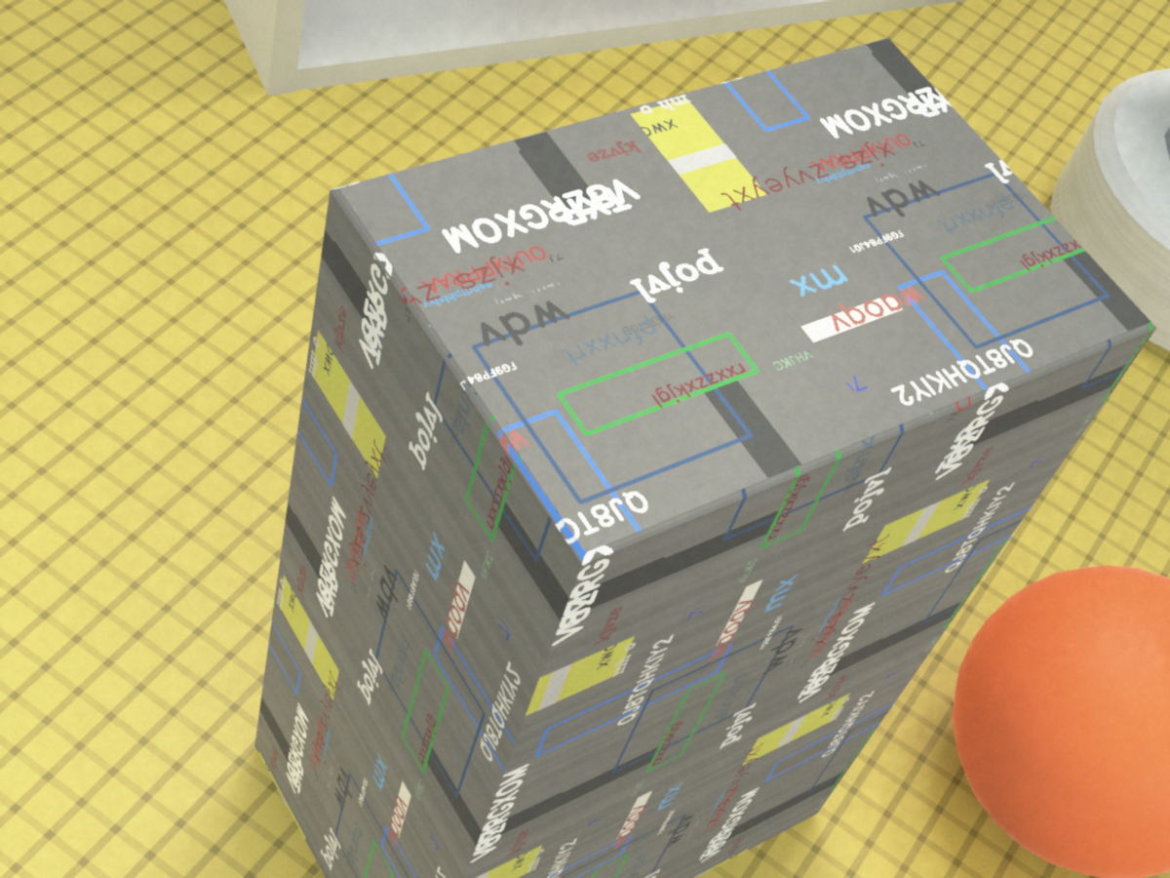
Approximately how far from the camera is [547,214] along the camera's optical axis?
231 mm

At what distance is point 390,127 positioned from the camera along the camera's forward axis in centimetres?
45.5

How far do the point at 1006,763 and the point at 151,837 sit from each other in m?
0.160

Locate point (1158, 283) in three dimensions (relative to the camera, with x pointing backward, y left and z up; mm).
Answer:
(-449, -145, 39)

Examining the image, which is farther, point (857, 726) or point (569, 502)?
point (857, 726)

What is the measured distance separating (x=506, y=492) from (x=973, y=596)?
0.713 feet

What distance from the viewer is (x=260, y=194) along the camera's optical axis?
43.2 cm

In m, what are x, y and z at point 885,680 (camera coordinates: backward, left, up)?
(-0.308, -0.052, -0.042)

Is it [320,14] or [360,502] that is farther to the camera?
[320,14]

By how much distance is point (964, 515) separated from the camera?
261 millimetres

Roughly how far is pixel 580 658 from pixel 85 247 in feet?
0.761

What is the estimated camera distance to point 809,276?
0.767 ft

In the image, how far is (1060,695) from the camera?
0.330m

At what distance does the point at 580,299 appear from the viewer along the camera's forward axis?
0.223 metres

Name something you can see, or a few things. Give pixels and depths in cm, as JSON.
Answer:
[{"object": "box", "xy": [659, 469], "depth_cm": 20.9}]

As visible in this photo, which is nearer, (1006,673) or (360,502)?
(360,502)

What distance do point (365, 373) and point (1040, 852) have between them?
183 mm

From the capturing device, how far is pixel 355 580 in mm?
265
